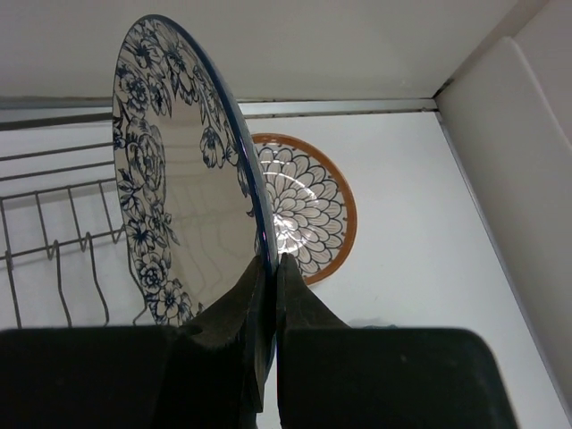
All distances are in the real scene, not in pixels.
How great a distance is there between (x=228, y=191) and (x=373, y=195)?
1.304 feet

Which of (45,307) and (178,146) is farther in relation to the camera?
(45,307)

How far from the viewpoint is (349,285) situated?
1.525 feet

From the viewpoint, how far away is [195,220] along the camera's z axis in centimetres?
20.3

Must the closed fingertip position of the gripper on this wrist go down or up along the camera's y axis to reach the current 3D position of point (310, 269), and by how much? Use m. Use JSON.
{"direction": "down", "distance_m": 0.045}

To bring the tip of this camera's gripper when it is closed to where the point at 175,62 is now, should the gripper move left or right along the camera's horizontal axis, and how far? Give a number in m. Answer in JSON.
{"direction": "left", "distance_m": 0.048}

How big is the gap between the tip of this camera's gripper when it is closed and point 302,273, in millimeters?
286

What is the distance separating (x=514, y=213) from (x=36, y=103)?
0.714 metres

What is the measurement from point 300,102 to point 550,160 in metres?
0.393

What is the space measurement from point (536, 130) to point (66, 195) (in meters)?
0.660

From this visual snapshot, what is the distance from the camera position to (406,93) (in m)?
0.651

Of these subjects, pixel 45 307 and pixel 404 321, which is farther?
pixel 404 321

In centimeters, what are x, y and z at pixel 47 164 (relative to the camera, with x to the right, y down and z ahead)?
(-26.6, -5.9, 38.8)

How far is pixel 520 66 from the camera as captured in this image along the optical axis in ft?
1.812

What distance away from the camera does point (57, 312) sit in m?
0.344

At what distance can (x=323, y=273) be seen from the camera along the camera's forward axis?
426 mm

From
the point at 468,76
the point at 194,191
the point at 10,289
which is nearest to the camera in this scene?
the point at 194,191

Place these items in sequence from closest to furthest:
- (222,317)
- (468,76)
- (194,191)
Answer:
(222,317)
(194,191)
(468,76)

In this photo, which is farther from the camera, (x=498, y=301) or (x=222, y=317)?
(x=498, y=301)

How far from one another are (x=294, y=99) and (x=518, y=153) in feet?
1.240

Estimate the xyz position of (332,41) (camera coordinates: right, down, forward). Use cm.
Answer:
(6.0, -23.8, 47.6)

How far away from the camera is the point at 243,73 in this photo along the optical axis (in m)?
0.484

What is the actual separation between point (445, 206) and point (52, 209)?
1.797 ft

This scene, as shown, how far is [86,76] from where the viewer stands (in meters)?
0.411

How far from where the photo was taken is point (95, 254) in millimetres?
373

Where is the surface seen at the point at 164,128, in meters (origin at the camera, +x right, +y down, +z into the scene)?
(-0.072, -0.052, 0.207)

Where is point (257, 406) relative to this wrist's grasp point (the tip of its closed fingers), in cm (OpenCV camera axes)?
(-0.2, 2.5, -6.7)
